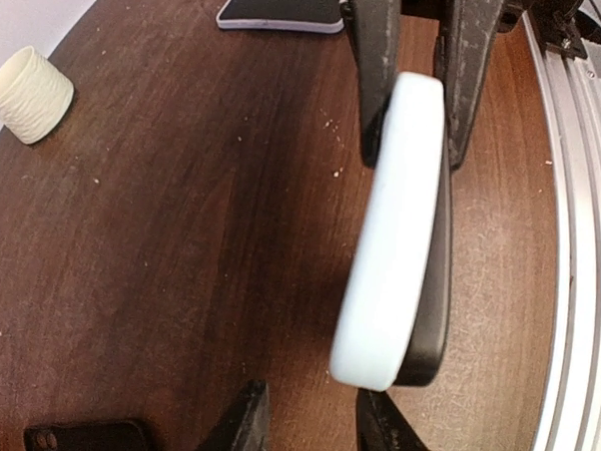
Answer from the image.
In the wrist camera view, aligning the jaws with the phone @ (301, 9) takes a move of 13 mm to the left and 168 mm up.
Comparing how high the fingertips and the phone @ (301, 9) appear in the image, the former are lower.
